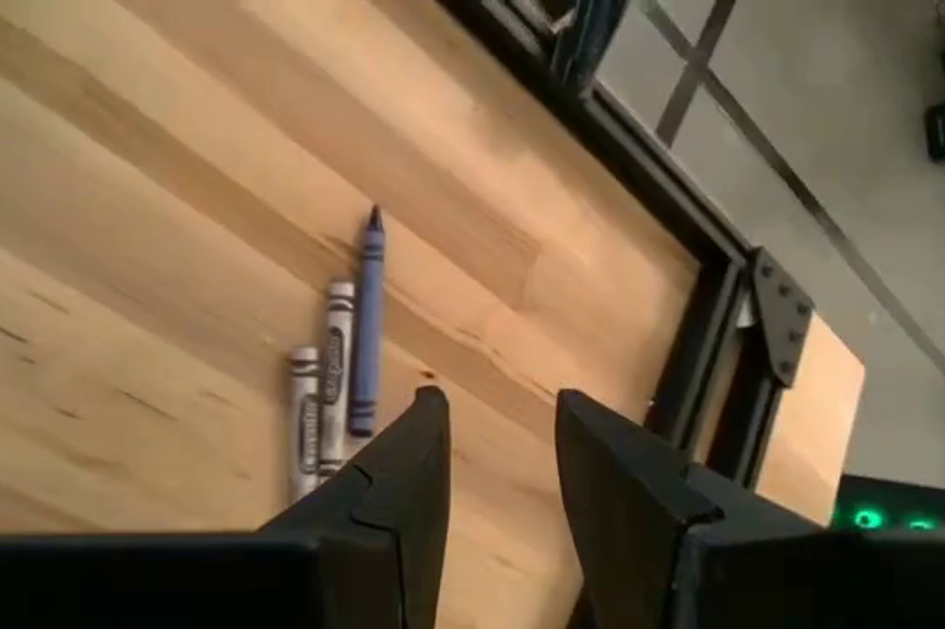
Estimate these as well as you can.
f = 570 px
The lateral shift required before the jaws line up with the blue crayon is 4.5 centimetres left.
For the fingertips to be even with the blue crayon, the arm must advance 11.5 centimetres.
